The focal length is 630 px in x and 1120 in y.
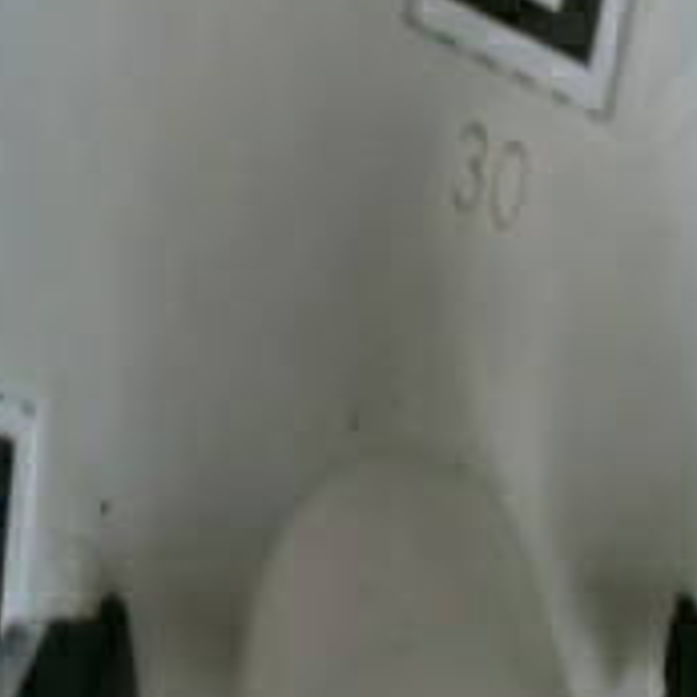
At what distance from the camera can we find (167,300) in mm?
78

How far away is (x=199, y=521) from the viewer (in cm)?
8.4

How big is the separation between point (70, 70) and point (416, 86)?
0.131ft

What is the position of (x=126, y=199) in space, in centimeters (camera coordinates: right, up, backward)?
(-2.6, 1.0, -7.6)

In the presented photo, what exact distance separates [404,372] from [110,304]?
3.6cm

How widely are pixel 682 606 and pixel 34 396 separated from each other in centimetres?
8.6

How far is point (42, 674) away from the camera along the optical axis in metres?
0.071

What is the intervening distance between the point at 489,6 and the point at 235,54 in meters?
0.029

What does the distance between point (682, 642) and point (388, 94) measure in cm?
5.1

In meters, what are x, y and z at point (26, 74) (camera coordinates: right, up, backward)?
(-0.037, 0.018, -0.074)

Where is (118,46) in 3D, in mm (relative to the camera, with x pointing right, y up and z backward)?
(-26, 19, -73)

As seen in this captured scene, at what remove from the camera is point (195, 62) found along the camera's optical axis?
7.4 centimetres

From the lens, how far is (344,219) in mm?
77

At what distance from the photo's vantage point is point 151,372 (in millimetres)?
80

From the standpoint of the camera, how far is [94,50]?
0.073 m

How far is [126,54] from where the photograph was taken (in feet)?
0.241

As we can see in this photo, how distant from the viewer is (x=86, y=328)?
7.9cm
